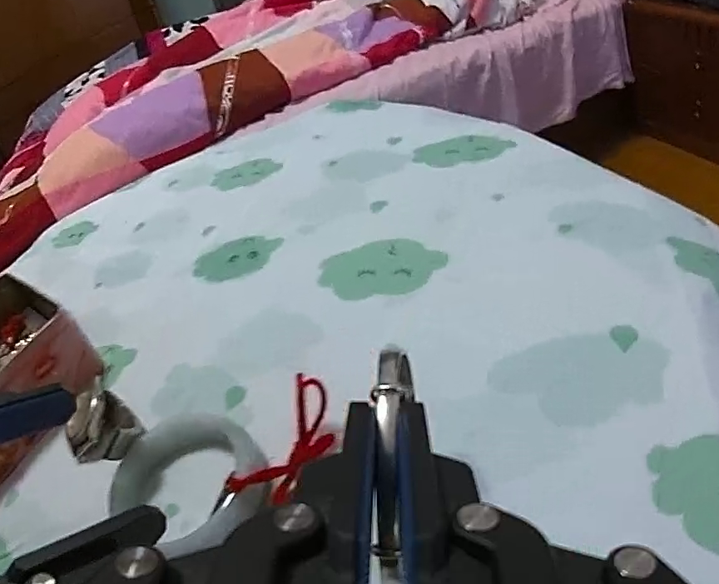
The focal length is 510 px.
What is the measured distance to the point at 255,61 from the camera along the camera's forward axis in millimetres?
1044

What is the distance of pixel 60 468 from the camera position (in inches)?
8.88

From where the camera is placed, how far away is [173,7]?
340.4 centimetres

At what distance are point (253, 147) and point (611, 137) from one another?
4.488 ft

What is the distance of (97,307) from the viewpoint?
340 mm

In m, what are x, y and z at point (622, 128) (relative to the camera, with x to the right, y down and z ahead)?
(0.850, -0.533, 1.442)

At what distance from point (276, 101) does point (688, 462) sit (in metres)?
1.04

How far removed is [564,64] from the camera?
3.913ft

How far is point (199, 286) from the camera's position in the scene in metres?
0.32

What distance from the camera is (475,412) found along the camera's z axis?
0.18m

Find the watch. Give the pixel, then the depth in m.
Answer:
(101, 428), 0.230 m

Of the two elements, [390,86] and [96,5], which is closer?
[390,86]

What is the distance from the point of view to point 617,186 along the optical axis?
259mm

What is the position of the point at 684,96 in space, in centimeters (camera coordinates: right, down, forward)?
(93.1, -56.5, 117.4)

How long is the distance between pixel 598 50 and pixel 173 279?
137.6cm

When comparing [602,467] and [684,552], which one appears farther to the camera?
[602,467]

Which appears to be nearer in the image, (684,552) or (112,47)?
(684,552)

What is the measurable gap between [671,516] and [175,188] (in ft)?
1.48
